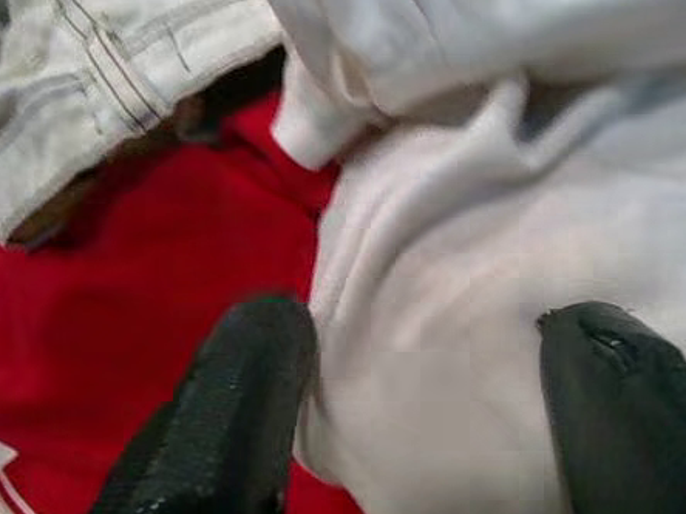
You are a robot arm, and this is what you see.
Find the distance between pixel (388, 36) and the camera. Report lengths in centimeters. Looks like 12.0 centimeters.
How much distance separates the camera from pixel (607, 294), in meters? Pixel (607, 294) sits about 0.100 meters away.
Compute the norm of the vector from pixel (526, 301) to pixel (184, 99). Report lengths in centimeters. approx 15.8 centimeters
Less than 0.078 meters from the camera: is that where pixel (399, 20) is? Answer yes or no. No
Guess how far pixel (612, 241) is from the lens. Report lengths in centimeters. Somewhere near 10.4 centimeters.
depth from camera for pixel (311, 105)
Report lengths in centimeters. Around 15.4 centimeters.
